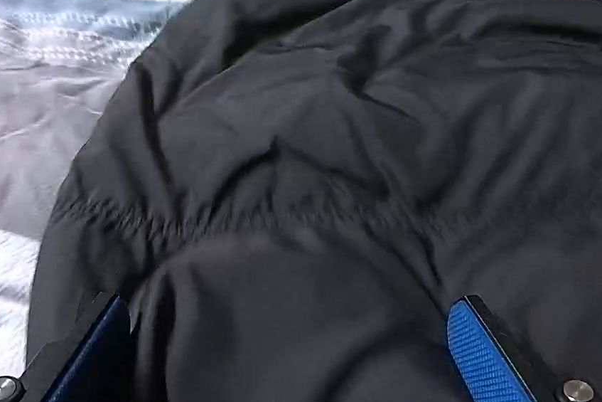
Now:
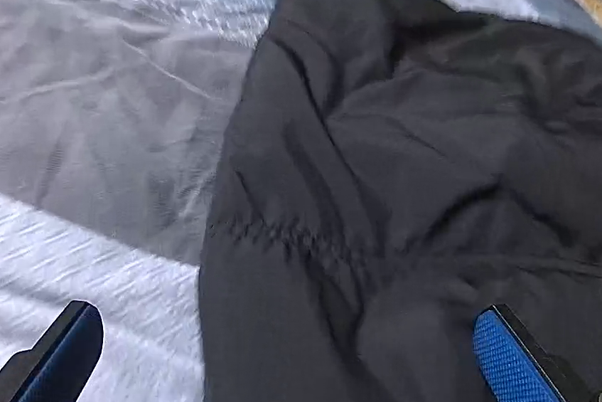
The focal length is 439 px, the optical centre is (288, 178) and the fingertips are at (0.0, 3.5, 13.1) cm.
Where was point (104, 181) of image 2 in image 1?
[37, 200]
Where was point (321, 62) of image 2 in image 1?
[164, 73]
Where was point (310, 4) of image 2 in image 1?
[173, 27]
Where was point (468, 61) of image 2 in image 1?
[315, 37]
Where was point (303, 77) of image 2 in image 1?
[145, 89]
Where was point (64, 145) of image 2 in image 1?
[12, 178]
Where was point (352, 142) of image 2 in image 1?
[171, 134]
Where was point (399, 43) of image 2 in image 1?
[243, 39]
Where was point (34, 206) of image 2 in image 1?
out of view
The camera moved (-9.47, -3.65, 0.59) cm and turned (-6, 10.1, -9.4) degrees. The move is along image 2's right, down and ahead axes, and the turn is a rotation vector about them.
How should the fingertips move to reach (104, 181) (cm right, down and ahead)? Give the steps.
Same point in image 1: (37, 200)
Lens distortion: too large to triangulate
Estimated depth ≈ 18.5 cm
Right of the camera ≈ -8.3 cm
Down from the camera ≈ 0.1 cm
Offset = (right, down, depth) − fingertips = (-8.3, 0.1, 18.5) − (0.0, 3.5, 13.1) = (-8.3, -3.4, 5.4) cm
Between the fingers? no
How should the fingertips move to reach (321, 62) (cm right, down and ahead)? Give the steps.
Same point in image 1: (164, 73)
Lens distortion: small
Corrected for the turn = (164, 73) rotated by (6, -10.1, 9.4) degrees = (95, -14)
Disparity in x = 95 − 321 = -226 px
Pixels from centre = 95 − 288 = -193 px
Depth = (focal length × move right − pixels from centre × move ahead) ÷ disparity = (439 × (-9.47) − (-193) × 0.59) ÷ (-226) = (-4157.33 − (-113.87)) ÷ (-226) = -4043.46 ÷ (-226) = 17.9 cm
Right of the camera ≈ 1.4 cm
Down from the camera ≈ -4.9 cm
Offset = (right, down, depth) − fingertips = (1.4, -4.9, 17.9) − (0.0, 3.5, 13.1) = (1.4, -8.4, 4.8) cm
Between the fingers? no
